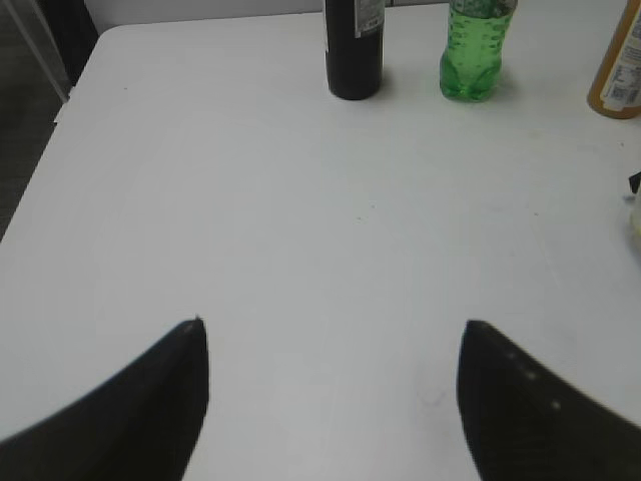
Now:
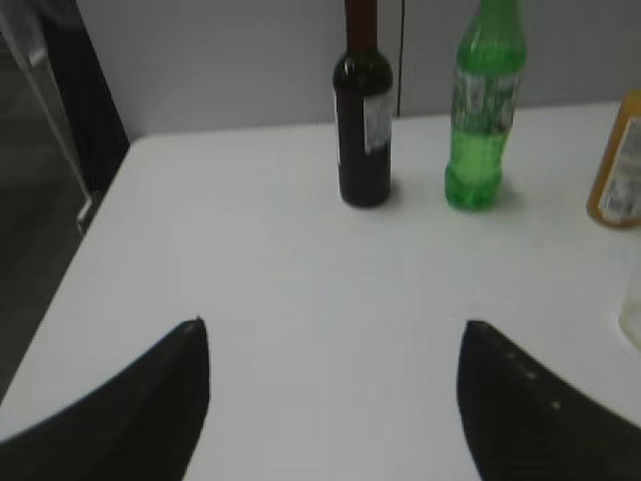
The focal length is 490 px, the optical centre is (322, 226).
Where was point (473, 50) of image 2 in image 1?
out of view
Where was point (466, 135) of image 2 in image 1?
[465, 18]
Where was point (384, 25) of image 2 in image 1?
out of view
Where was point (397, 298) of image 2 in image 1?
[387, 195]
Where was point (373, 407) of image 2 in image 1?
[362, 301]
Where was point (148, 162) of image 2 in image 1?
[119, 55]
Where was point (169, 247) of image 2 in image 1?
[148, 146]
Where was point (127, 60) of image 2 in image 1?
out of view
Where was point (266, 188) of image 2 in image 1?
[249, 82]
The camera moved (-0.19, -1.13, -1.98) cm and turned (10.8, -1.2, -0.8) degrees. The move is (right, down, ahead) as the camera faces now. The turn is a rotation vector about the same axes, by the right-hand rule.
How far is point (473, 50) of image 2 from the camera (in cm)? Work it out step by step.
Same point in image 1: out of view, so can't triangulate
Estimated depth ~ 46.2 cm
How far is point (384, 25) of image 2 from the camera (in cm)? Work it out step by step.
Same point in image 1: out of view, so can't triangulate
Estimated depth ~ 63.8 cm
